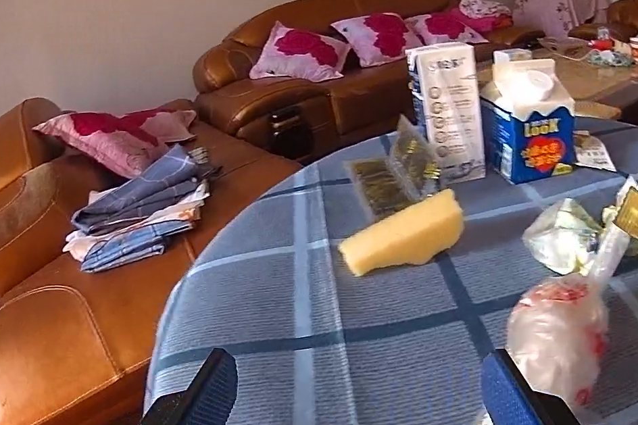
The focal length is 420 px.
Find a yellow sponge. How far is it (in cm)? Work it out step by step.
Pixel: (411, 236)
Endpoints: (349, 268), (462, 213)
Apparent size = √((462 - 349)² + (268 - 213)²) = 126 px
Physical size ≈ 8.5 cm
Distance = focal length · physical size / apparent size = 420 · 8.5 / 126 = 28.3 cm
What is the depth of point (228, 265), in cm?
31.9
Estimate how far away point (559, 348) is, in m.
0.16
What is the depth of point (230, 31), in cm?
227.4
